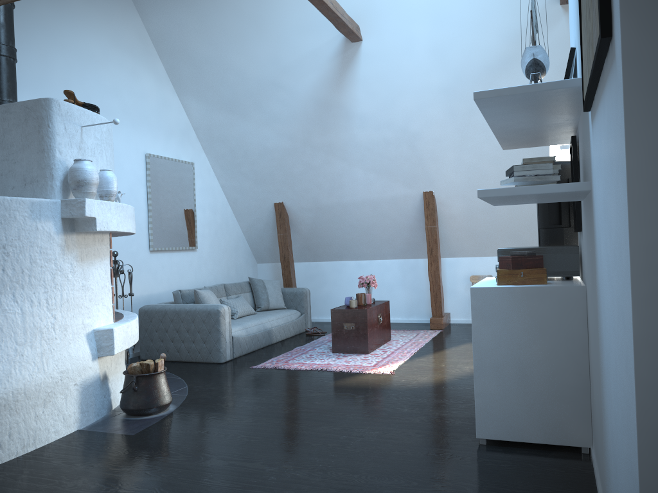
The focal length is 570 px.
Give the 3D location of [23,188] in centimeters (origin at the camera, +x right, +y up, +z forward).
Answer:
(-216, 41, 403)

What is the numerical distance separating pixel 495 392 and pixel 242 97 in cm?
532

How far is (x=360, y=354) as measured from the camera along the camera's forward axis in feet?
20.4

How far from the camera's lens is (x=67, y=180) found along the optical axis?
4.06m

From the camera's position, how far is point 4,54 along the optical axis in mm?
4616

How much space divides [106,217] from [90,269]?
0.41m

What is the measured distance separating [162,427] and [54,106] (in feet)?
7.72

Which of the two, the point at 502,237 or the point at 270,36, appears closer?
the point at 270,36

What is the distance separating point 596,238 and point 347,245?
6.45 meters

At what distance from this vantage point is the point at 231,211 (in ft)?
28.6

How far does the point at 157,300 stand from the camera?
7042 mm

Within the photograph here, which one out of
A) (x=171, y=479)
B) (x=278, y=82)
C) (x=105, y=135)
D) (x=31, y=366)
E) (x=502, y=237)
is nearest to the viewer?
(x=171, y=479)

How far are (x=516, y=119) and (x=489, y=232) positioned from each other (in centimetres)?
494

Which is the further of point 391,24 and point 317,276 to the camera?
point 317,276

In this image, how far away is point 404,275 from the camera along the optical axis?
8.52 m

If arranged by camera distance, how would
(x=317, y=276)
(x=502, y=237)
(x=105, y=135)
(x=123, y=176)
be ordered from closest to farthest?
(x=105, y=135) → (x=123, y=176) → (x=502, y=237) → (x=317, y=276)

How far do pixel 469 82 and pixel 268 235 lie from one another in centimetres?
393

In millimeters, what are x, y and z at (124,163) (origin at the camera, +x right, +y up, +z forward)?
(-2364, 961, 6582)

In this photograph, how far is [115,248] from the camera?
640 cm

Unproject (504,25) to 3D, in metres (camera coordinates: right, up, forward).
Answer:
(1.82, 2.30, 5.93)

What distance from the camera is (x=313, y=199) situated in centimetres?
818

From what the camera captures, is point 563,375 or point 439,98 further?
point 439,98

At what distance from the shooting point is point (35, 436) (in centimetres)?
356
